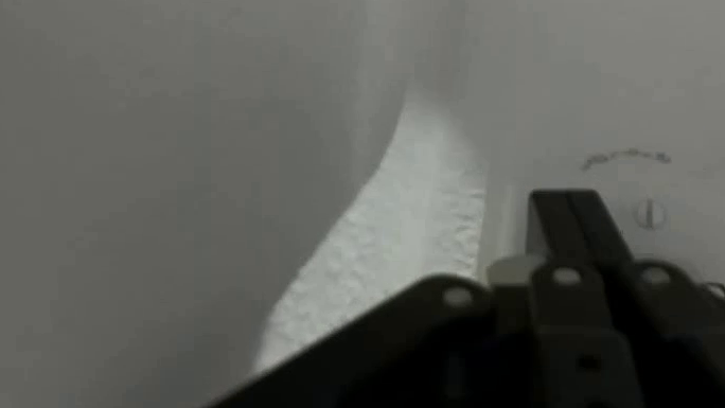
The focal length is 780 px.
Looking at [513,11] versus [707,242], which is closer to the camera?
[707,242]

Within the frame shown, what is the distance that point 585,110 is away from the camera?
19.2cm

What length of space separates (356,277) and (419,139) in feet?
0.131

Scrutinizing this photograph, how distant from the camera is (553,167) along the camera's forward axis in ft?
0.623

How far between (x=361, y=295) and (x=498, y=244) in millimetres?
36

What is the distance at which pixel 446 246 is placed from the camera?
0.193 metres

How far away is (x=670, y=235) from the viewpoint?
0.173 m

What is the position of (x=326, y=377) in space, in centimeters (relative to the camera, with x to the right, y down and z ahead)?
(-0.4, 2.2, 10.2)

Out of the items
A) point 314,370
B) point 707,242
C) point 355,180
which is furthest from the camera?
point 355,180

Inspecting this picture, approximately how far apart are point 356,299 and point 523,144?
0.057 metres

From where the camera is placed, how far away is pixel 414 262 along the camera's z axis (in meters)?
0.194

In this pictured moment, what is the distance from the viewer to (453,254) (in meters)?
0.191

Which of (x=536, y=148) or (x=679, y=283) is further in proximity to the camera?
(x=536, y=148)

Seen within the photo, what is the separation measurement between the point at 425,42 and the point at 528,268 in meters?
0.081

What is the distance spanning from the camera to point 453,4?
0.213 metres

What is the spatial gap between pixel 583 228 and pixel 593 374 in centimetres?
5.5

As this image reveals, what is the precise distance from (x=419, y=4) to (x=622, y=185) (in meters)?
0.075

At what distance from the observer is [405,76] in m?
0.207

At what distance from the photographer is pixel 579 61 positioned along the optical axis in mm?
197

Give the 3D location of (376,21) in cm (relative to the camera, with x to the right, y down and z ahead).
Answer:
(0.4, -5.0, 21.3)

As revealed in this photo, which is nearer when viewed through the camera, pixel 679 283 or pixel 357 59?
pixel 679 283

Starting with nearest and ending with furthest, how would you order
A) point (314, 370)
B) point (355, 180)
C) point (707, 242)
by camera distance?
point (314, 370) → point (707, 242) → point (355, 180)

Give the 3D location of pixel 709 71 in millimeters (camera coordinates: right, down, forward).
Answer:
(85, -33, 184)
